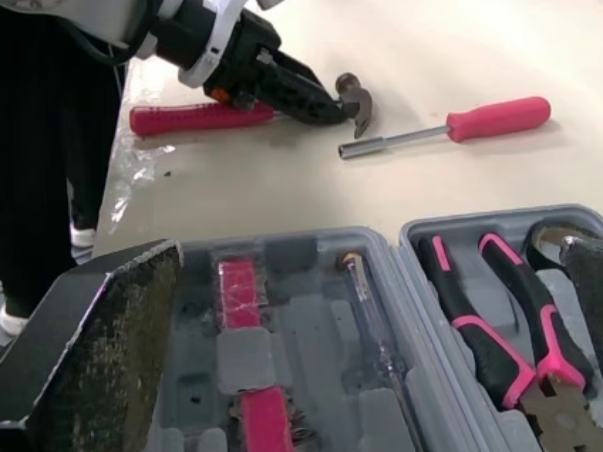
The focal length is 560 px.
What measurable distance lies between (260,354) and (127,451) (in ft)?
0.516

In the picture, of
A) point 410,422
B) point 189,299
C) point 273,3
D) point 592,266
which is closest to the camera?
point 592,266

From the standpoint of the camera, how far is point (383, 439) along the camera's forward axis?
20.5 centimetres

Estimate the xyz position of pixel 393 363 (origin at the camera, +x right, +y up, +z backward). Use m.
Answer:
(0.038, -0.057, -0.231)

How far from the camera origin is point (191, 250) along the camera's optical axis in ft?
0.917

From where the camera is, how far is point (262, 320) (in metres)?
0.248

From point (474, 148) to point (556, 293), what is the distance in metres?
0.155

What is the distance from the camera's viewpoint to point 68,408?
6.2 cm

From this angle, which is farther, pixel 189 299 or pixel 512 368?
pixel 189 299

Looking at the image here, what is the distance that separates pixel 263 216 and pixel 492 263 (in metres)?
0.131

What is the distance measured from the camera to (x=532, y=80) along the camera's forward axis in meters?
0.478

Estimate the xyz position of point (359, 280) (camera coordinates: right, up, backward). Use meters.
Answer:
(0.027, -0.026, -0.268)

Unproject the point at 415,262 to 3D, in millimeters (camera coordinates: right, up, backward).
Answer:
(55, -17, -267)

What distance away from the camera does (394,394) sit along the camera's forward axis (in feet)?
0.719

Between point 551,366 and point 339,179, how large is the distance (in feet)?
0.588

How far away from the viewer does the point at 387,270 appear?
10.47 inches

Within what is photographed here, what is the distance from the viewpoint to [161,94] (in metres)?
0.462

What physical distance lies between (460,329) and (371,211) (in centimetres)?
10.8

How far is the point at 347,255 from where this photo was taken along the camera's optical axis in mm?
279

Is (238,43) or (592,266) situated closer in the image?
(592,266)

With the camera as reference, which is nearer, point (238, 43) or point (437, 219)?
point (437, 219)

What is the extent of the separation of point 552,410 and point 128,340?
18.6cm

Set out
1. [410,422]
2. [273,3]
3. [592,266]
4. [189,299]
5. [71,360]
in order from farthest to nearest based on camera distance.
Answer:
[273,3], [189,299], [410,422], [592,266], [71,360]
